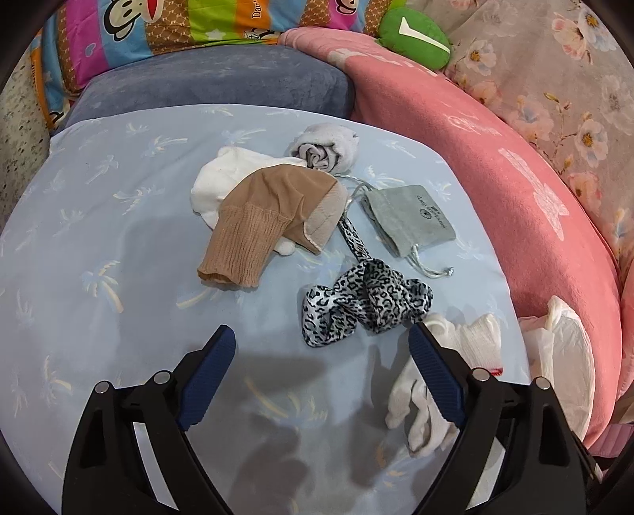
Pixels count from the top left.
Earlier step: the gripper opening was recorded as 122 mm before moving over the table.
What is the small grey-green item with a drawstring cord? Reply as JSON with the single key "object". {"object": "drawstring pouch"}
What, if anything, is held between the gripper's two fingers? Nothing
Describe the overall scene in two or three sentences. Several soft fabric items lie on a surface covered with a light blue patterned cloth, with the black gripper's open fingers in the foreground. Around the surface are a pink blanket, floral fabric and a brightly coloured cartoon-print fabric.
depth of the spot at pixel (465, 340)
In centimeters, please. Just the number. 14.6
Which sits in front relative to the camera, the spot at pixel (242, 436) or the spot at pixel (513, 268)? spot at pixel (242, 436)
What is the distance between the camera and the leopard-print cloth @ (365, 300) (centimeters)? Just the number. 15.8
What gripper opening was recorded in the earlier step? 122 mm
